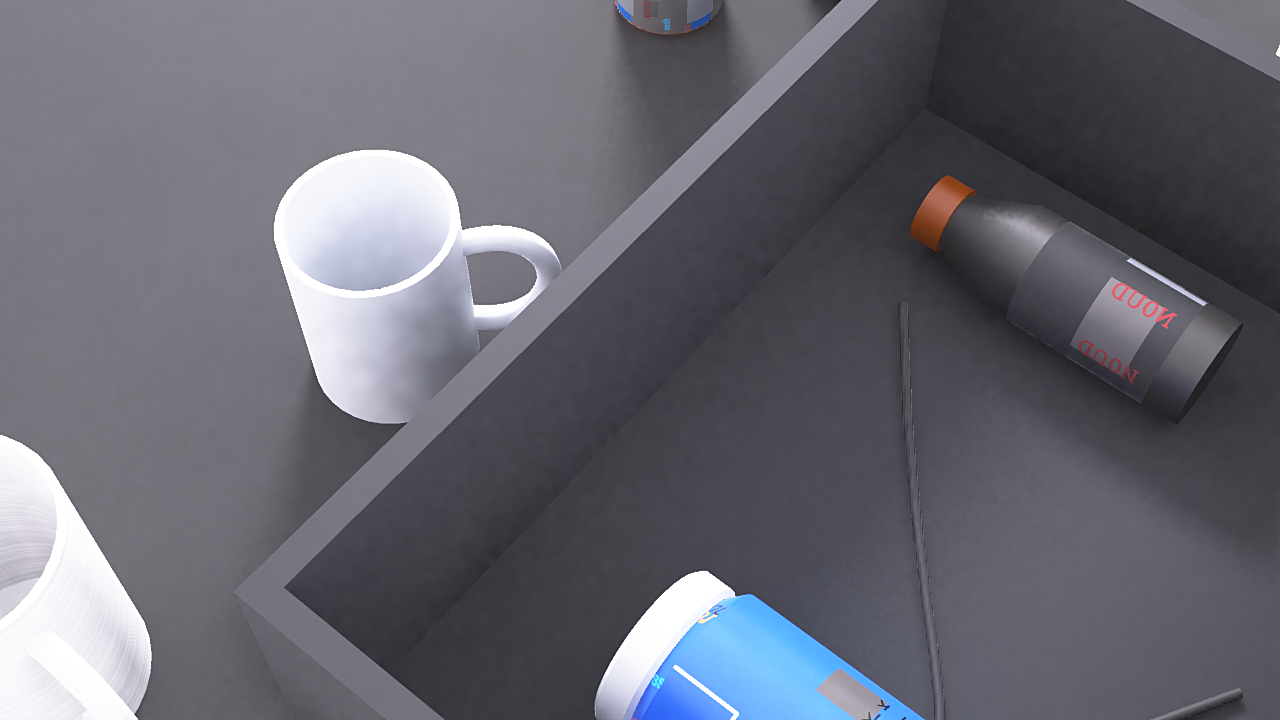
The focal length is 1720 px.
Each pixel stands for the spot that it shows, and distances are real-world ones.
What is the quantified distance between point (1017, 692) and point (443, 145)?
350 millimetres

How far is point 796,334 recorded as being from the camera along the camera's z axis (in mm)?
719

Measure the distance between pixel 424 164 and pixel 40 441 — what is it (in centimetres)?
19.8

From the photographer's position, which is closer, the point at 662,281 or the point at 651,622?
the point at 651,622

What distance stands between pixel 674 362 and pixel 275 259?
0.184m

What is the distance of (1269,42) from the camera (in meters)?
0.811

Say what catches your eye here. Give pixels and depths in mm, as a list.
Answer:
- bottle (1080, 296): 676 mm

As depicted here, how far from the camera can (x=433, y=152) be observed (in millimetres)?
779

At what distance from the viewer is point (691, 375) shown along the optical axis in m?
0.708

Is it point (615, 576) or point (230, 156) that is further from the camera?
point (230, 156)

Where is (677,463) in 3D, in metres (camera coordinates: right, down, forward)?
(0.015, 0.041, 0.686)

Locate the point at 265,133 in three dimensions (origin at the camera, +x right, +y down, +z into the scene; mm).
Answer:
(-171, -104, 785)

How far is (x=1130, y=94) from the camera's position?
0.693 meters

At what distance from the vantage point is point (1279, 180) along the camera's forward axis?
26.43 inches

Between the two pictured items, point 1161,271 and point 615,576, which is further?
point 1161,271

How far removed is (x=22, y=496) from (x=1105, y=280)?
41.4 cm

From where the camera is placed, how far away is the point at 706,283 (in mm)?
681

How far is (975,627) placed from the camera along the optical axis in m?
0.647
